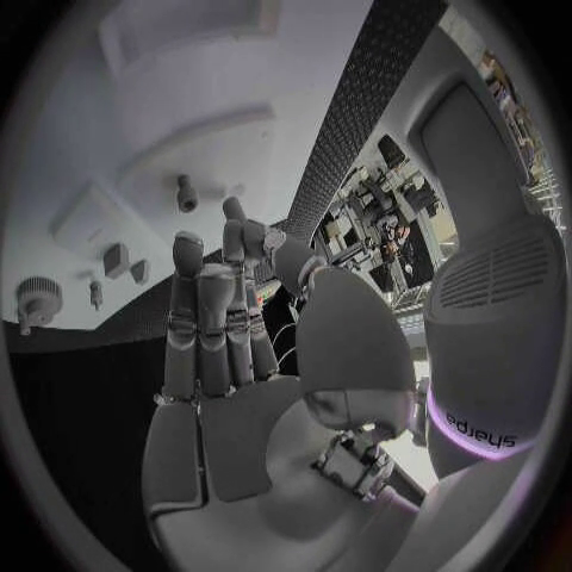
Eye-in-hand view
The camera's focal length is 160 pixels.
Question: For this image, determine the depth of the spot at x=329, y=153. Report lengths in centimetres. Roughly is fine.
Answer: 16 centimetres

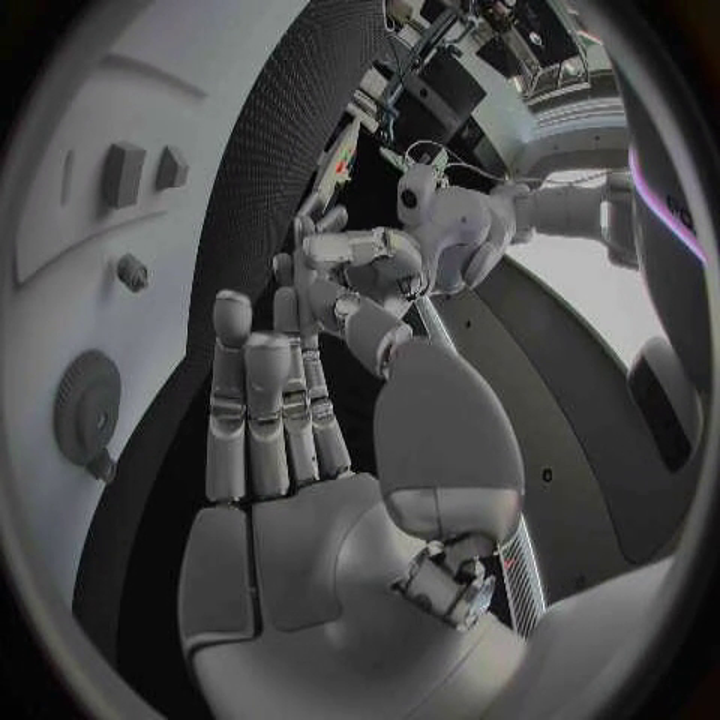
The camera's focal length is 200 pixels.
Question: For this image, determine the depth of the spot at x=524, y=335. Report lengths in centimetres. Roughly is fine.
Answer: 136 centimetres

